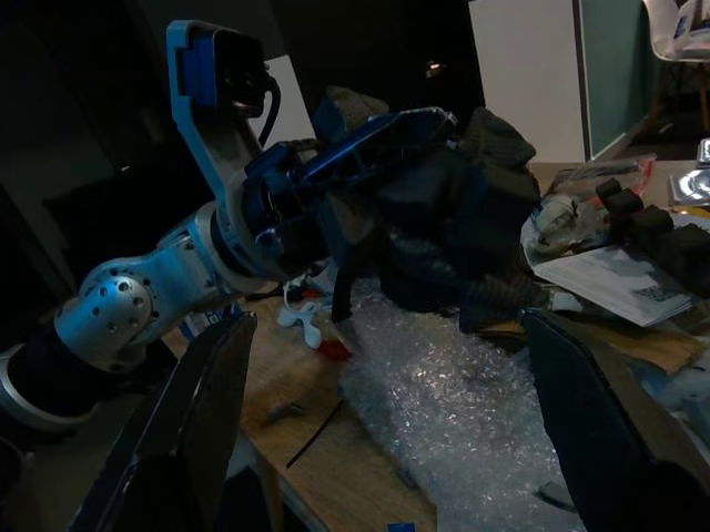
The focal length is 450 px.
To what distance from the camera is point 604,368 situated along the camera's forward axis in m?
0.077

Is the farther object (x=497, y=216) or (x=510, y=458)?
(x=510, y=458)

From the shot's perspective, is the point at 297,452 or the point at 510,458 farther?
the point at 297,452

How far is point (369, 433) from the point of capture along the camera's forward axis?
347 mm

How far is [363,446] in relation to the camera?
338 mm

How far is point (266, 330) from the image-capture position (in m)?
0.589

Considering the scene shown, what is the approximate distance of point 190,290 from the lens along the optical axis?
25.9cm

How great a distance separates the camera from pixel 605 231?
0.466 metres

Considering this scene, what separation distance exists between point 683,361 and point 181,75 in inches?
13.64

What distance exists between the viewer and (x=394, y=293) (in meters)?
0.205

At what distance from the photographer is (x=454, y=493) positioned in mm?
241

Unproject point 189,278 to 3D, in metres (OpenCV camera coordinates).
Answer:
(-0.095, 0.010, 0.256)

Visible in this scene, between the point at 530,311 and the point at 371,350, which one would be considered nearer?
the point at 530,311

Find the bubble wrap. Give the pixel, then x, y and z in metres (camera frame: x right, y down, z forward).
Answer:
(466, 409), at (0.069, 0.092, 0.278)

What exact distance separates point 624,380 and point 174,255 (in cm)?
23.2

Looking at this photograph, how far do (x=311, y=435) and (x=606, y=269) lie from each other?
286 millimetres

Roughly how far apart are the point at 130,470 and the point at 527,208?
0.490ft

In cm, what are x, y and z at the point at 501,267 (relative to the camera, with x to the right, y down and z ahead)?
(6.0, 0.3, 18.4)
